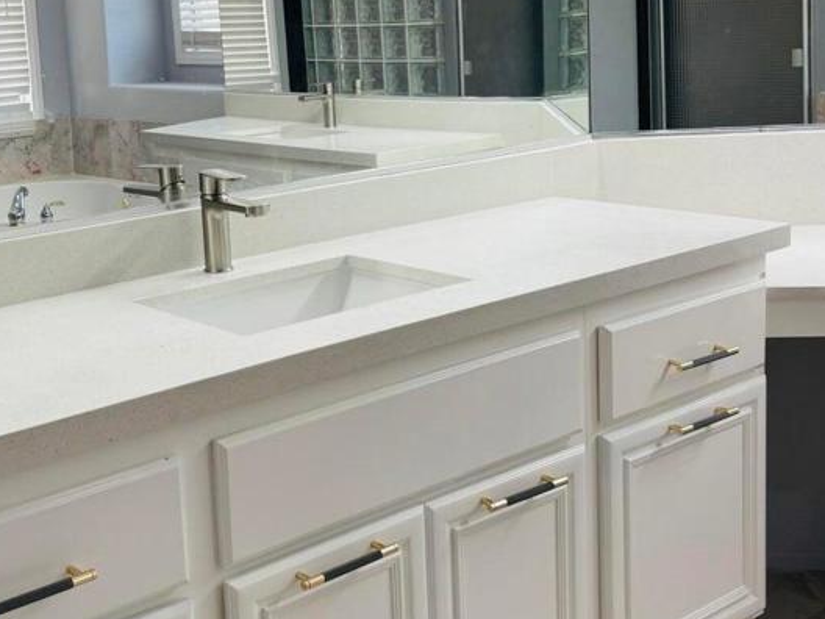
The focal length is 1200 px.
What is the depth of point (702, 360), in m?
1.995
